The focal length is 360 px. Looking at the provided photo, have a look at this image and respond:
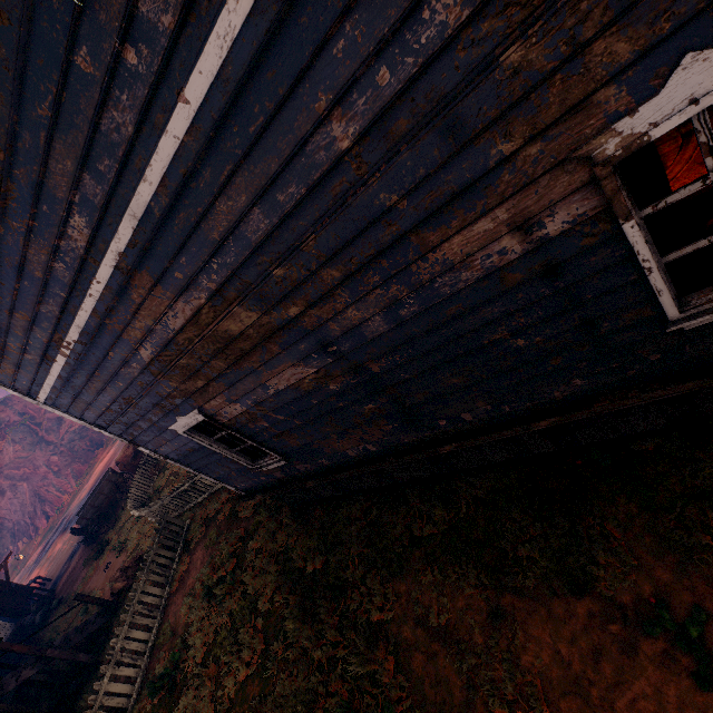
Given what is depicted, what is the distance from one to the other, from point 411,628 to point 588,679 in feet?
7.05

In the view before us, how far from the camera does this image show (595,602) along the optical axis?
11.9ft

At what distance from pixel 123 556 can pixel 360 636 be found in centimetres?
1431

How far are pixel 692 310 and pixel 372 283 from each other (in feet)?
7.57

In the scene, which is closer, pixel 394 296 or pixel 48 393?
pixel 394 296

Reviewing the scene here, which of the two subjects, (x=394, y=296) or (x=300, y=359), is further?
(x=300, y=359)

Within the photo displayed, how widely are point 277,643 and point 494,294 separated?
6753mm

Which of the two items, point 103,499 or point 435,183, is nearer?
point 435,183

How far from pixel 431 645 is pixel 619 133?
5.59m

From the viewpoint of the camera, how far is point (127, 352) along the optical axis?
424 centimetres

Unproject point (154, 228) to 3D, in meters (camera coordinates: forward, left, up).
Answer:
(2.82, 1.60, 1.01)

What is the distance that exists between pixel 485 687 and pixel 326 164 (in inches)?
207

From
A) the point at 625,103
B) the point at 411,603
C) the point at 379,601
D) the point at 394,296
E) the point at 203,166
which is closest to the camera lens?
the point at 625,103

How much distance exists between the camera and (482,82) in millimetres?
1812

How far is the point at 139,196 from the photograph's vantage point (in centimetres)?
263

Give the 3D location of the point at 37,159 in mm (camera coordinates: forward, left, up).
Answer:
(2545, 2279, 1404)

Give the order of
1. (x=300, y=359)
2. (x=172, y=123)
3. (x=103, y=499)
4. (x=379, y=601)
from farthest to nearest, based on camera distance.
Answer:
(x=103, y=499), (x=379, y=601), (x=300, y=359), (x=172, y=123)

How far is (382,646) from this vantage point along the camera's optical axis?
16.1ft

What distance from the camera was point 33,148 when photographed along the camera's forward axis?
2488mm

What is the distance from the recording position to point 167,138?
2.28m

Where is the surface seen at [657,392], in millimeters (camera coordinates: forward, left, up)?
(3145, -2658, -319)

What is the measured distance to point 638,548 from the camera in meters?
3.61

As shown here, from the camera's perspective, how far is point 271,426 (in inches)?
200
